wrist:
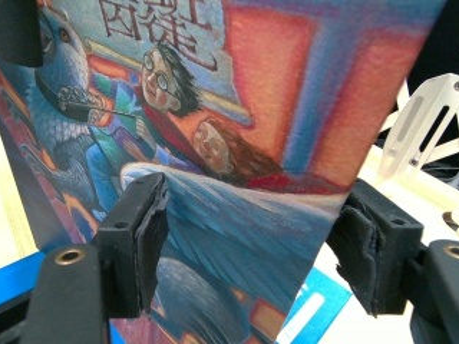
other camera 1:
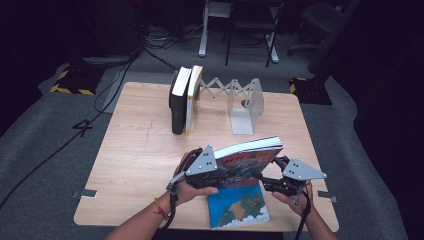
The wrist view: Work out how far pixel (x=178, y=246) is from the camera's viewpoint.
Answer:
The estimated depth of pixel (x=178, y=246) from the camera is 9.9 cm.
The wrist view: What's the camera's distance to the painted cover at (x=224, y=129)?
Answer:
In camera coordinates, the painted cover at (x=224, y=129) has a depth of 7.3 cm.
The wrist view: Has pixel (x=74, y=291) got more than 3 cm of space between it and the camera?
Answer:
yes
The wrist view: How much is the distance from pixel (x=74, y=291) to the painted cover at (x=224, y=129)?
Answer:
Taking depth into account, pixel (x=74, y=291) and the painted cover at (x=224, y=129) are 4.5 cm apart.
